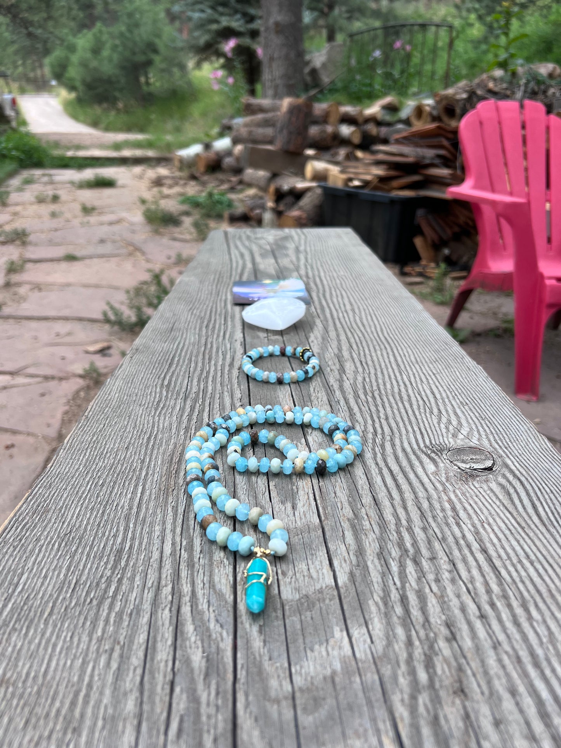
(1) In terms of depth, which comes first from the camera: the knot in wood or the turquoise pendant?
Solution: turquoise pendant
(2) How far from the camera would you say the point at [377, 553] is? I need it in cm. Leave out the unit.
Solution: 42.1
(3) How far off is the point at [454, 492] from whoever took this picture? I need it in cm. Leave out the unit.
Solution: 45.4
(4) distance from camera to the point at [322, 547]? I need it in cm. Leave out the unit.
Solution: 42.5
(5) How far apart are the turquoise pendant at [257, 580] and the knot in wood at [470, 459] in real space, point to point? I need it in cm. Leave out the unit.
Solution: 17.8
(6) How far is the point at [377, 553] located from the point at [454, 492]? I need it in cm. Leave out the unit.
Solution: 7.3
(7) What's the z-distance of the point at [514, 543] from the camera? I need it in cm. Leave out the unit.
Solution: 42.6
